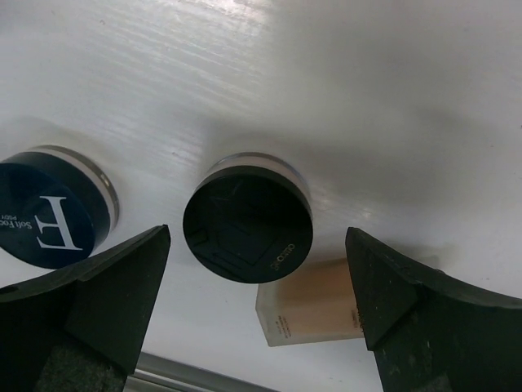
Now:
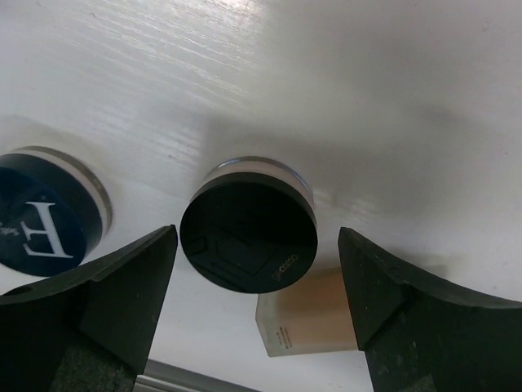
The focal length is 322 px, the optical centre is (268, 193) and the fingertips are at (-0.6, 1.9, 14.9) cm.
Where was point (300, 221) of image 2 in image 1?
[297, 213]
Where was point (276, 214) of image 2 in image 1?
[273, 205]
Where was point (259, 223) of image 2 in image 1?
[257, 214]
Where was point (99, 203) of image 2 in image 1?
[107, 198]
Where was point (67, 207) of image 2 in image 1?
[77, 202]
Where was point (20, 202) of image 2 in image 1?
[35, 197]
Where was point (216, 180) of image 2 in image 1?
[216, 173]
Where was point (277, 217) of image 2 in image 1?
[274, 208]
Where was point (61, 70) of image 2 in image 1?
[73, 74]
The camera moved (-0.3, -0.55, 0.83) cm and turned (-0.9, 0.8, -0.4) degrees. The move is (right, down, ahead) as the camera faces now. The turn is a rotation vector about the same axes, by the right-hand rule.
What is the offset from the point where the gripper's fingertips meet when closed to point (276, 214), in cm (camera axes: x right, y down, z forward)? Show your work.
Match in image 1: (273, 205)
Lens distortion: small
With the camera's turn undone = (273, 205) rotated by (0.9, -0.8, 0.4) degrees = (268, 200)
Parallax in y = 200 - 214 = -14 px
Pixels from centre = 200 - 193 = 7 px
Depth = (focal length × move down - pixels from centre × move ahead) / parallax = (322 × (-0.55) - 7 × 0.83) / (-14) = (-177.1 - 5.81) / (-14) = -182.91 / (-14) = 13.1 cm
Right of the camera = (x - centre x) × depth / focal length = (276 - 268) × 13.1 / 322 = 0.3 cm
Down from the camera = (y - centre y) × depth / focal length = (214 - 193) × 13.1 / 322 = 0.9 cm
Offset = (right, down, depth) - fingertips = (0.3, 0.9, 13.1) - (-0.6, 1.9, 14.9) = (0.9, -1.0, -1.8) cm
Between the fingers? no
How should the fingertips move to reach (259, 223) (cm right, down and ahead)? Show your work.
Match in image 1: (257, 214)
Lens distortion: small
With the camera's turn undone = (257, 214) rotated by (0.9, -0.8, 0.4) degrees = (252, 209)
Parallax in y = 209 - 223 = -14 px
Pixels from centre = 209 - 193 = 16 px
Depth = (focal length × move down - pixels from centre × move ahead) / parallax = (322 × (-0.55) - 16 × 0.83) / (-14) = (-177.1 - 13.28) / (-14) = -190.38 / (-14) = 13.6 cm
Right of the camera = (x - centre x) × depth / focal length = (259 - 268) × 13.6 / 322 = -0.4 cm
Down from the camera = (y - centre y) × depth / focal length = (223 - 193) × 13.6 / 322 = 1.3 cm
Offset = (right, down, depth) - fingertips = (-0.4, 1.3, 13.6) - (-0.6, 1.9, 14.9) = (0.2, -0.6, -1.3) cm
Between the fingers? maybe
